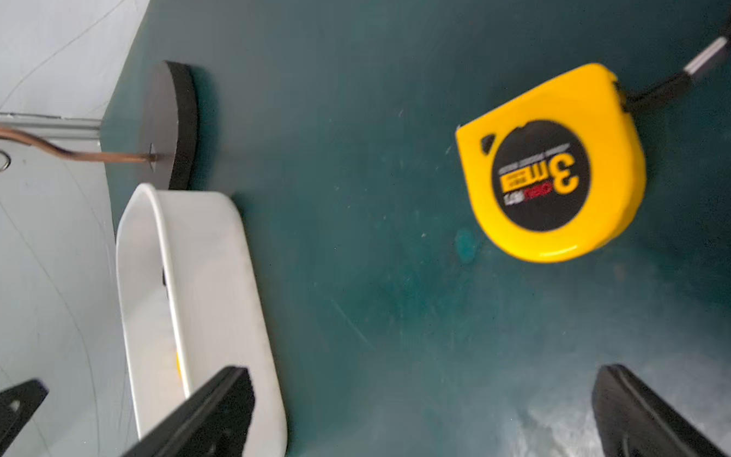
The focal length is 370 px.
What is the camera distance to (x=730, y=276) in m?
0.100

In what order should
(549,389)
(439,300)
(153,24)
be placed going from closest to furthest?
(549,389) → (439,300) → (153,24)

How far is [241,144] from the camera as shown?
0.336 meters

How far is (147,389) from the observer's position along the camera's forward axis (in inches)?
15.36

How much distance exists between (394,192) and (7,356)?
29.49 inches

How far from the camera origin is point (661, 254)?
113mm

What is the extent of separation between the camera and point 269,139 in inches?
11.78

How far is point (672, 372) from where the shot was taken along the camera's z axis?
0.115 meters

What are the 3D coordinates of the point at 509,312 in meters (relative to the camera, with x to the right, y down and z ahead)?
(0.063, 0.034, 0.158)

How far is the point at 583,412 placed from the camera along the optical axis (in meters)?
0.139

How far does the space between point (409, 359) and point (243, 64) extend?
0.866 ft

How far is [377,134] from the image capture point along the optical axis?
207mm

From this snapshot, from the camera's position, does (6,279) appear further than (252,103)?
Yes

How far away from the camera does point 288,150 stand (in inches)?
11.02

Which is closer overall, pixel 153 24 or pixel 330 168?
pixel 330 168

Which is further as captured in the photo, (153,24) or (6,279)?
(6,279)

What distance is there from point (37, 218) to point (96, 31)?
0.333 meters

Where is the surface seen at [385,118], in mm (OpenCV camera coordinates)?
(12, -58, 201)

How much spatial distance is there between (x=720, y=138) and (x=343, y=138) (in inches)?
7.18

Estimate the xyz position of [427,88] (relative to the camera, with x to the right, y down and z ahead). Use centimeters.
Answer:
(3.2, -6.7, 17.7)

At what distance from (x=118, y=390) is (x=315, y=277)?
656 mm

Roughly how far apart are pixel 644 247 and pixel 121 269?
441 millimetres

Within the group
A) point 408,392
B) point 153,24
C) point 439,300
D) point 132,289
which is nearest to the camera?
point 439,300
